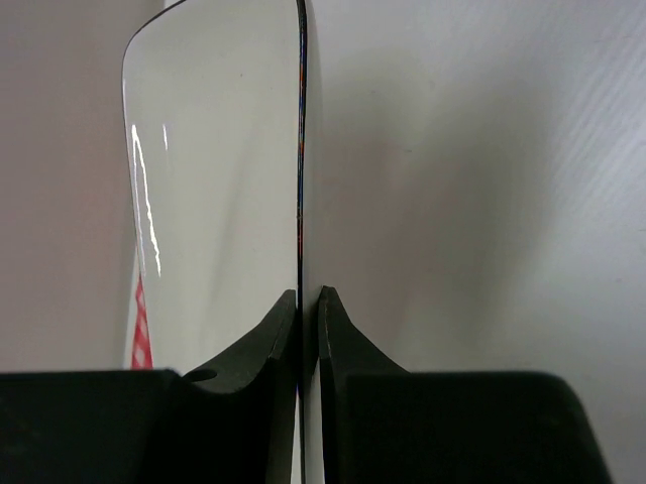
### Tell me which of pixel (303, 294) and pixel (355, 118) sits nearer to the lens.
Out of pixel (303, 294) and pixel (355, 118), closest to the camera is pixel (303, 294).

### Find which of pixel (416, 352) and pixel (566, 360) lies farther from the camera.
For pixel (416, 352) versus pixel (566, 360), the deeper object is pixel (416, 352).

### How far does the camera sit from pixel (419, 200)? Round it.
Pixel (419, 200) sits 9 inches from the camera.

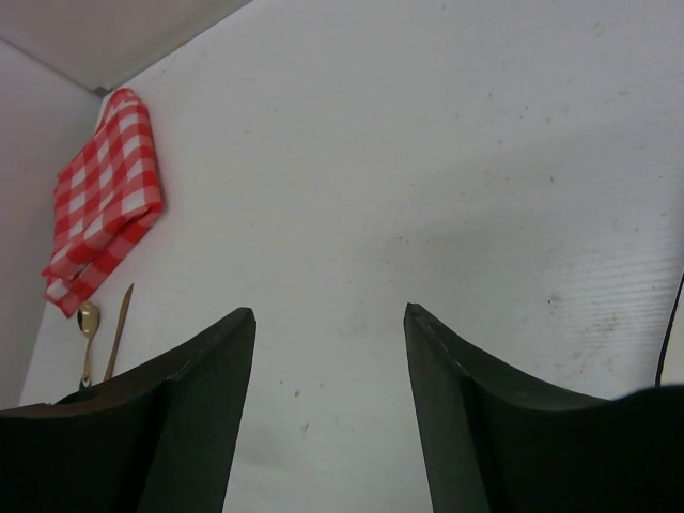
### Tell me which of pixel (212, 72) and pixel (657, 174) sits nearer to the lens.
Out of pixel (212, 72) and pixel (657, 174), closest to the camera is pixel (657, 174).

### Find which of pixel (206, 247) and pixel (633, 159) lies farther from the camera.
For pixel (206, 247) versus pixel (633, 159), the deeper object is pixel (206, 247).

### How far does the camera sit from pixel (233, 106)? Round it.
Pixel (233, 106) sits 20 inches from the camera.

